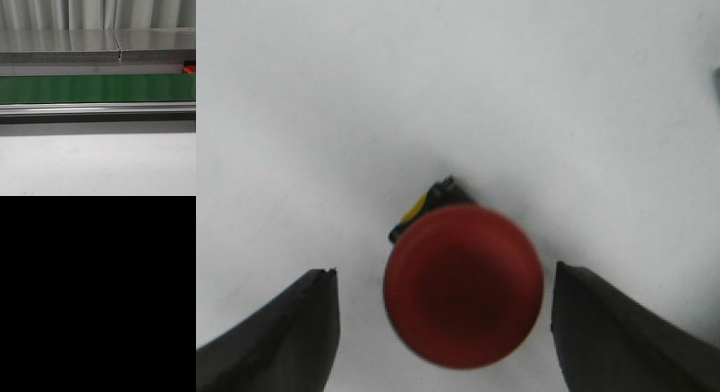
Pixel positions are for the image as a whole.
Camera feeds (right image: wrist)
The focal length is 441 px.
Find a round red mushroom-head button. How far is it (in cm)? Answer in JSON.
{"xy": [463, 284], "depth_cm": 10.3}
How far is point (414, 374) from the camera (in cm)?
18.6
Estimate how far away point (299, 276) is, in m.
0.183
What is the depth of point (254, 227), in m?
0.181
